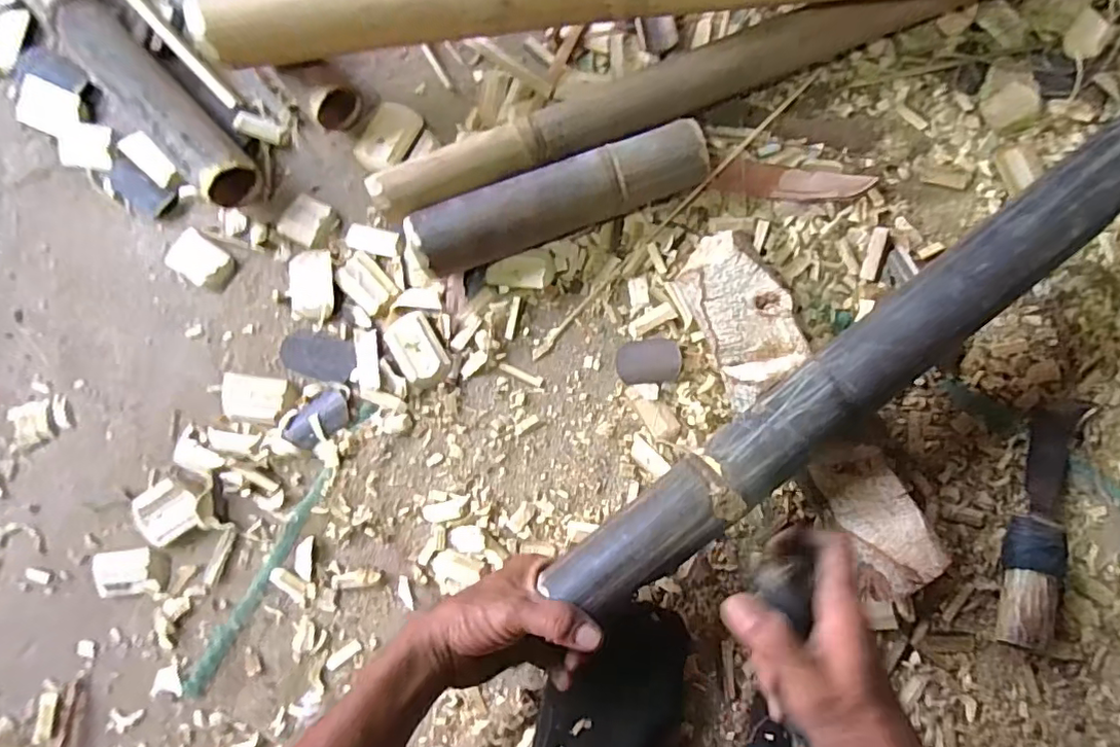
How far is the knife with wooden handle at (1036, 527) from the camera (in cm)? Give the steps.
Endpoints: (1056, 404), (1023, 650)
True size ~ 22.1 cm
Size in the image = sqrt((1056 - 1023)**2 + (650 - 404)**2) = 248 px
Focal length ~ 590 px
Distance from the camera = focal length * true size / size in the image = 590 * 22.1 / 248 = 52.6 cm
